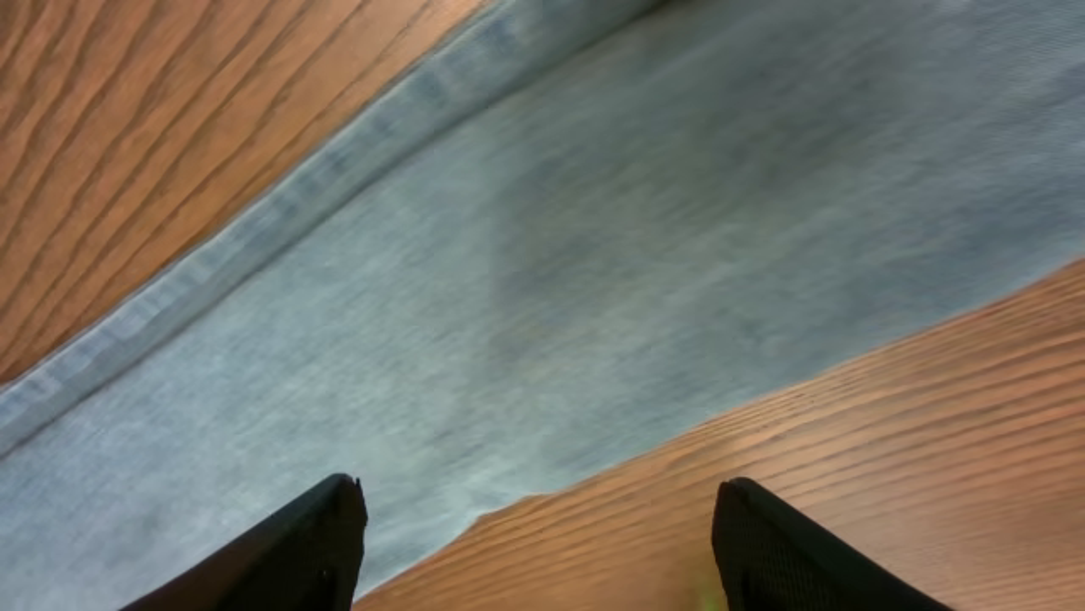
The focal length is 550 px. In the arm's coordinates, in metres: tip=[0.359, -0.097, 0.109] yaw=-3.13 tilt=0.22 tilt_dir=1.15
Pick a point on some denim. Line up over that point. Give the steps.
Denim: pixel (662, 201)
Where the gripper would land: (571, 207)
Gap right in the image ≈ 0.030 m
Gap up in the image ≈ 0.005 m
Image right, in the arm's axes = (cos(yaw), sin(yaw)) = (cos(-3.13), sin(-3.13)) = (-1.000, -0.012)
Image up, in the arm's axes = (-sin(yaw), cos(yaw)) = (0.012, -1.000)
Move = gap right × image right + gap up × image up = 0.030 × (-1.000, -0.012) + 0.005 × (0.012, -1.000) = (-0.030, -0.005) m
Goal = tip + move = (0.359, -0.097) + (-0.030, -0.005) = (0.329, -0.102) m
Length of the move = √((-0.030)² + (-0.005)²) = 0.030 m
Lined up before the move (within 0.02 m)? 0.030 ≥ 0.02, so no
